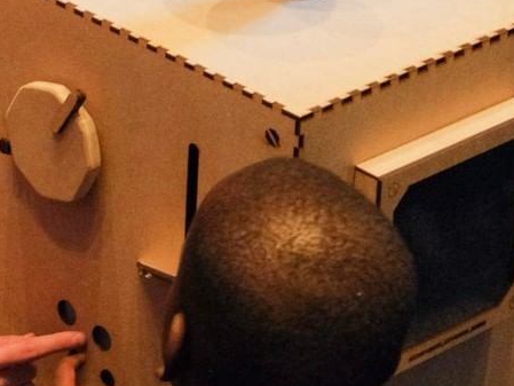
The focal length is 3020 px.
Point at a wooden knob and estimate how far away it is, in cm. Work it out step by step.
Position in the image: (53, 140)
Opposite edges: (33, 83), (76, 199)
Span in pixels = √((76 − 33)² + (199 − 83)²) = 124 px
Real span ≈ 9.4 cm
Distance from the camera = focal length × real span ÷ span in pixels = 3020 × 9.4 ÷ 124 = 228.9 cm
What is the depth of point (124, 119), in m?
2.235
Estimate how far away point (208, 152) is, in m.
2.177
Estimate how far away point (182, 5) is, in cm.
224.3
